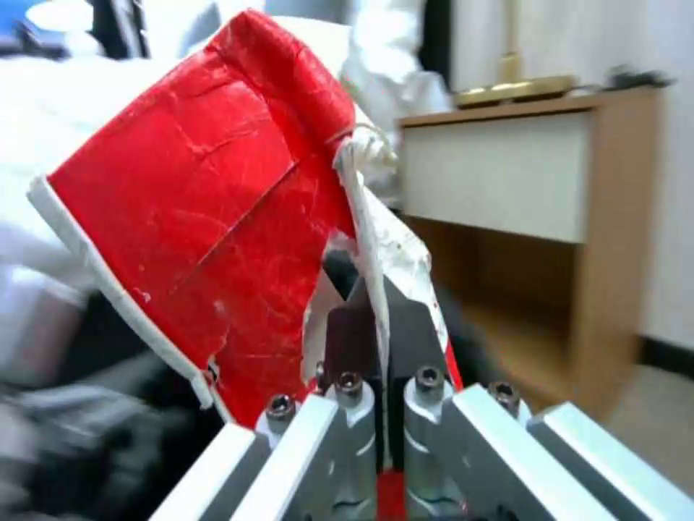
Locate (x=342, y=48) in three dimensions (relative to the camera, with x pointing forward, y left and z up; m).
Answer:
(0.569, 0.007, 0.248)

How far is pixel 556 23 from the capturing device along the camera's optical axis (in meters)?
0.792

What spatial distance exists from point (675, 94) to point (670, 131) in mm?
49

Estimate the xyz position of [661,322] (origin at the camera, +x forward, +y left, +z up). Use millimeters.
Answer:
(734, -650, -101)

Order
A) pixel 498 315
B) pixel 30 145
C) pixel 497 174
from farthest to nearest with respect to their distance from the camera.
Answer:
pixel 498 315 > pixel 497 174 > pixel 30 145

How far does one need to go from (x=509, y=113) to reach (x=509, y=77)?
0.165 m

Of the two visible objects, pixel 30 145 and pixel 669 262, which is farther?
pixel 669 262

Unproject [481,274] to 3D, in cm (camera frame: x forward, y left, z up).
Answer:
(101.5, -38.1, -3.8)

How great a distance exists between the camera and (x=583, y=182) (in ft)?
1.698

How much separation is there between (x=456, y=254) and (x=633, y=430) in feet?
1.487

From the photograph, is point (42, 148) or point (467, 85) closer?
point (42, 148)

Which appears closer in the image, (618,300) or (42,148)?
(42,148)

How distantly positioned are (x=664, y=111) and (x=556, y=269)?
0.999 ft

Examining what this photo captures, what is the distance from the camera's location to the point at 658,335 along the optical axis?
74.3cm

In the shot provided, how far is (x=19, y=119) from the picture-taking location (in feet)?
1.442

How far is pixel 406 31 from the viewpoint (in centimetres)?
92.8

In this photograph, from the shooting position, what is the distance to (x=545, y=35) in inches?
32.06

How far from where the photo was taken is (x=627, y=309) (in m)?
0.692

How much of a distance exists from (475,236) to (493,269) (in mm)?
85

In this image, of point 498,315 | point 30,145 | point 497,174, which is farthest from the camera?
point 498,315

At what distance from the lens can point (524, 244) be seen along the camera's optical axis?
89.6 centimetres

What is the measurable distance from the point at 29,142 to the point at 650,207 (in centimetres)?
102.9

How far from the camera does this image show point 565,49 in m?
0.785
